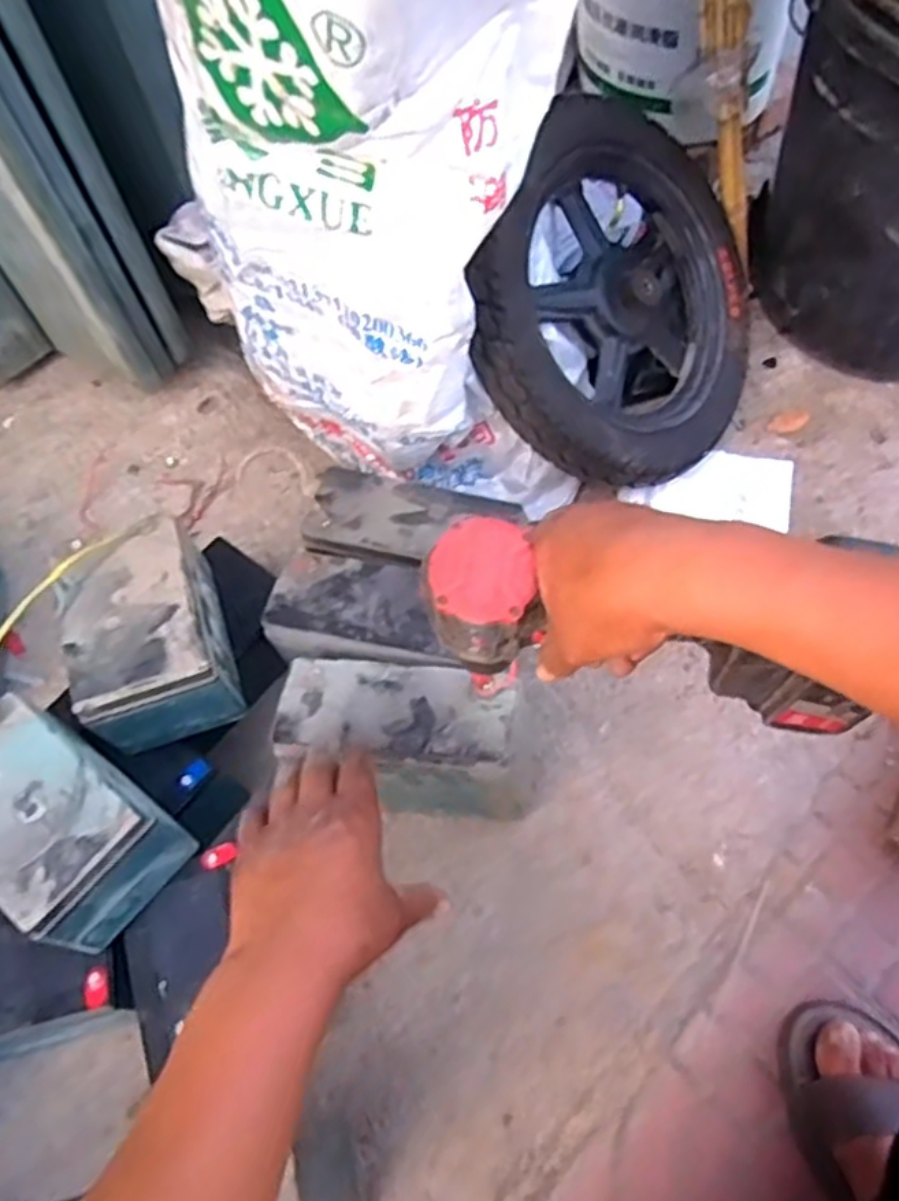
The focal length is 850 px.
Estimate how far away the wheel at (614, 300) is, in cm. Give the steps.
Endpoints: (606, 98), (606, 486)
True size ~ 38.8 cm
Apparent size = 486 - 98 = 388 px
Depth = focal length * true size / apparent size = 850 * 38.8 / 388 = 85.0 cm
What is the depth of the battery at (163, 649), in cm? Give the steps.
Endpoints: (129, 528), (184, 739)
True size ~ 17.2 cm
Apparent size = sqrt((184 - 129)**2 + (739 - 528)**2) = 218 px
Depth = focal length * true size / apparent size = 850 * 17.2 / 218 = 67.1 cm
